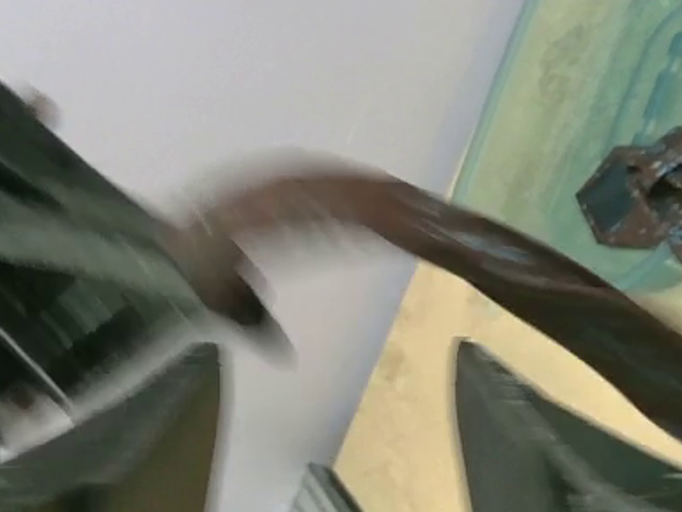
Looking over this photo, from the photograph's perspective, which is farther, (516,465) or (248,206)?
(248,206)

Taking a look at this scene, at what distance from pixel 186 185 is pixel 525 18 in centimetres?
39.9

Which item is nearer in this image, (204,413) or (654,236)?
(204,413)

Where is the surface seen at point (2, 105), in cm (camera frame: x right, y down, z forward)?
(-10.6, -4.7, 21.8)

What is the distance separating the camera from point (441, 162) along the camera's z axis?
804 mm

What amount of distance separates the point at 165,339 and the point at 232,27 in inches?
22.03

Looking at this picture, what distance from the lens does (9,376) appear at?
0.210 metres

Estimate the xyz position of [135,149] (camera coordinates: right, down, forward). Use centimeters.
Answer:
(-20.2, -10.4, 68.6)

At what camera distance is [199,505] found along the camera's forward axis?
0.123 meters

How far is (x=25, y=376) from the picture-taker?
0.686ft

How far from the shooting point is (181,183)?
0.710 m

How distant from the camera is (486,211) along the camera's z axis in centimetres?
70.7

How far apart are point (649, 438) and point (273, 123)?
0.463 metres

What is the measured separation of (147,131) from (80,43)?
0.327ft

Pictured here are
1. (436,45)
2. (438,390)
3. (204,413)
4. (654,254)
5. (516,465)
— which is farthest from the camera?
(436,45)

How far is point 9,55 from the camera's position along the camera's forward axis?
63.0 cm

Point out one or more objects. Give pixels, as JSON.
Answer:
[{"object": "tie", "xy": [578, 303]}]

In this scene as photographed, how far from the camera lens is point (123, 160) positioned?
2.246ft
